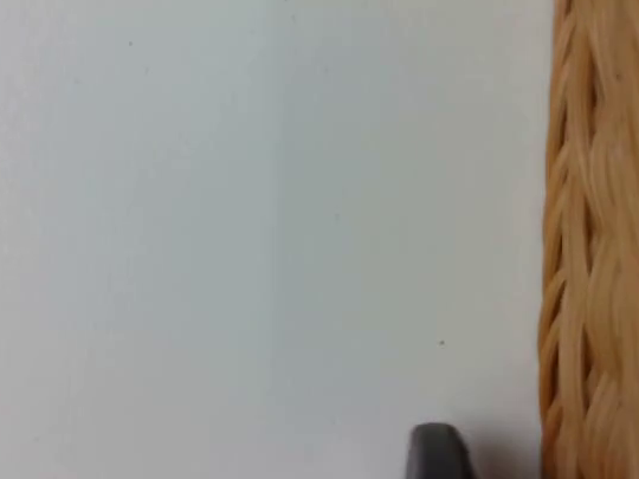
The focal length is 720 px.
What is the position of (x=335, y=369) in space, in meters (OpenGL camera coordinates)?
(0.003, -0.025, -0.138)

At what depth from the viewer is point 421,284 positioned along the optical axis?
0.140 m

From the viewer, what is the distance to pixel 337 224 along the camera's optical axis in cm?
14.0

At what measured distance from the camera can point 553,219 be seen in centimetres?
13.0

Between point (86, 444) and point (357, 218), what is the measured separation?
2.63 inches

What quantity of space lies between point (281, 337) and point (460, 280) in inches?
1.44

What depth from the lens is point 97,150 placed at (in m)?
0.140

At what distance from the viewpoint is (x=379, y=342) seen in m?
0.138

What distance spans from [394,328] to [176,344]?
0.042 metres

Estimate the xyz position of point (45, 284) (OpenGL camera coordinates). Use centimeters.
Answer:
(-5.2, -0.9, -13.7)

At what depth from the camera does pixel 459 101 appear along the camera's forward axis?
0.474 ft

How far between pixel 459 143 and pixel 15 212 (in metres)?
0.087

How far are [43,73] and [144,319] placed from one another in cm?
5.2

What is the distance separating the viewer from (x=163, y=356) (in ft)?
0.455

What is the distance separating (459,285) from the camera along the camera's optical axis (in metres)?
0.141

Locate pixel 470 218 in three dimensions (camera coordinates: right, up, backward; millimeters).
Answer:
(29, 4, -142)

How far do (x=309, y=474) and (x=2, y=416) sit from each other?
5.8cm

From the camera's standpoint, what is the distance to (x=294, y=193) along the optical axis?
0.464ft
